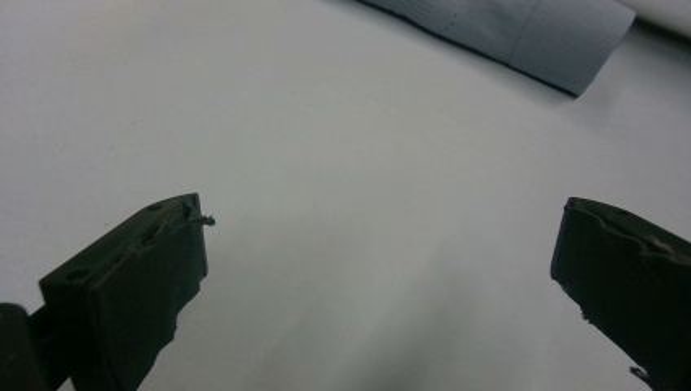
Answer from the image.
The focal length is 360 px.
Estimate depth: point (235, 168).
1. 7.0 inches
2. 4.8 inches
1
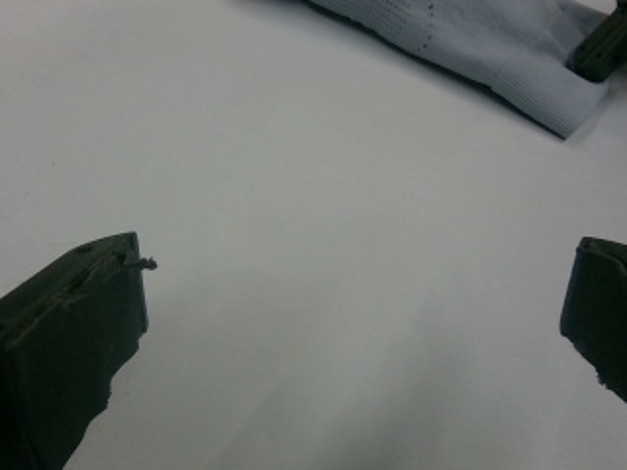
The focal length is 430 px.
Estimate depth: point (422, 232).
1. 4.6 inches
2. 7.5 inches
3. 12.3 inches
2
